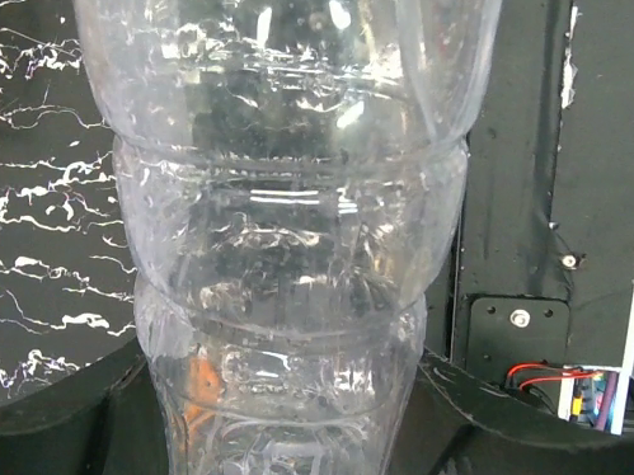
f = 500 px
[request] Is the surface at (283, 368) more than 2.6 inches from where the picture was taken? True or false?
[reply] True
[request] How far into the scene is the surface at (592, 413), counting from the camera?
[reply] Around 15.5 inches
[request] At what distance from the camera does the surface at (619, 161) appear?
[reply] Around 13.9 inches
